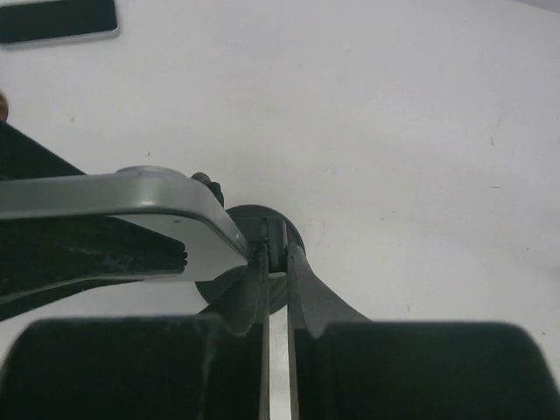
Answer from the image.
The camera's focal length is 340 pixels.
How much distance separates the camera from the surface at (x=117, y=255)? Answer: 105 mm
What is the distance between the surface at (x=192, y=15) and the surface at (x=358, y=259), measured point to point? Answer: 405 mm
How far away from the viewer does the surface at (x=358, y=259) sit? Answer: 380 mm
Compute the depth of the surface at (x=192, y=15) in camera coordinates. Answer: 478 mm
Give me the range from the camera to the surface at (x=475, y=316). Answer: 371 mm
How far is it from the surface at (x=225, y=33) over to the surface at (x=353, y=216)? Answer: 311 mm
